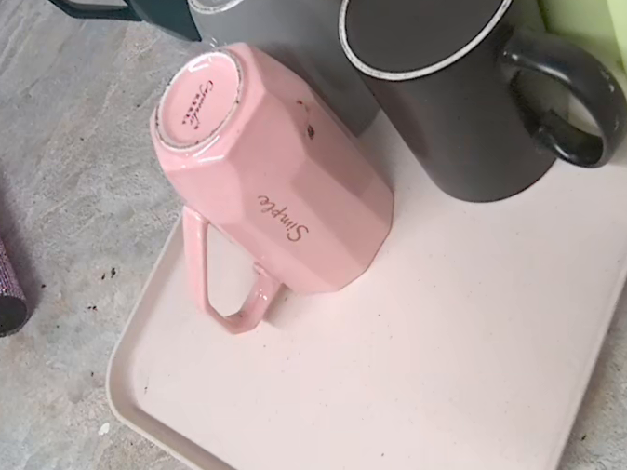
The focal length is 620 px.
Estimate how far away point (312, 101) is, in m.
0.28
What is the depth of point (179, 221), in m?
0.40
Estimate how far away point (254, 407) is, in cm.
34.2
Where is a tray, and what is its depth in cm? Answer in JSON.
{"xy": [385, 426], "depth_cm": 30.5}
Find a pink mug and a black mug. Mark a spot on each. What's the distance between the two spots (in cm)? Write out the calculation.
Pink mug: pixel (267, 167), depth ≈ 26.8 cm
Black mug: pixel (434, 39), depth ≈ 24.5 cm
Offset across the image ≈ 8.2 cm
Depth offset = 26.8 - 24.5 = 2.3 cm
Total distance = √(offset across the image² + depth offset²) = √(8.2² + 2.3²) = 8.5 cm
